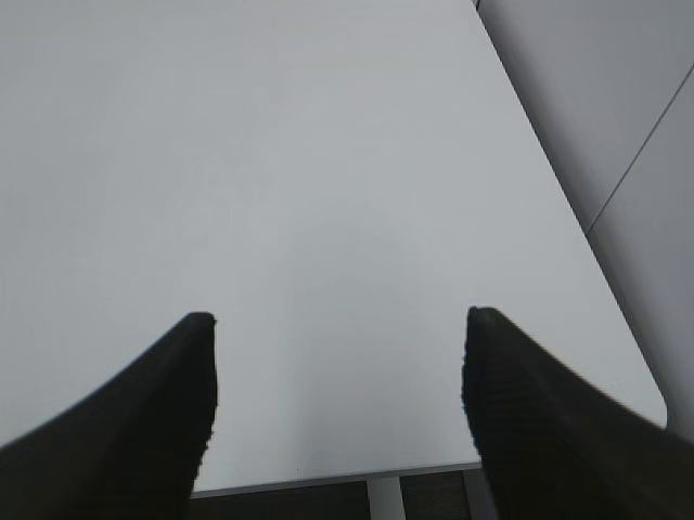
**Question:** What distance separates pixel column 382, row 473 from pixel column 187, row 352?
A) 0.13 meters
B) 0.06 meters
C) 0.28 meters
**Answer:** C) 0.28 meters

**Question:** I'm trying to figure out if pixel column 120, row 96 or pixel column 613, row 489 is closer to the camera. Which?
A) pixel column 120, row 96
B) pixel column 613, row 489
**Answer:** B) pixel column 613, row 489

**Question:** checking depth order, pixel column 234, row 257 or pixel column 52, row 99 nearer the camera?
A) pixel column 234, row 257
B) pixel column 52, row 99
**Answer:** A) pixel column 234, row 257

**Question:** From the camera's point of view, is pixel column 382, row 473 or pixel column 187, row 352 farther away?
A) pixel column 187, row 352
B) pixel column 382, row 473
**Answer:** B) pixel column 382, row 473

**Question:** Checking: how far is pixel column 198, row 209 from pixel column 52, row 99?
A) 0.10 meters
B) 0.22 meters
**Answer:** B) 0.22 meters

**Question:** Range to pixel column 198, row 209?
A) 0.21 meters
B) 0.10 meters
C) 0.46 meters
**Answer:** C) 0.46 meters

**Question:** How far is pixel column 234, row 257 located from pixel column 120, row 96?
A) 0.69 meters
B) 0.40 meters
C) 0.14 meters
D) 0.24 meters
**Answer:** D) 0.24 meters

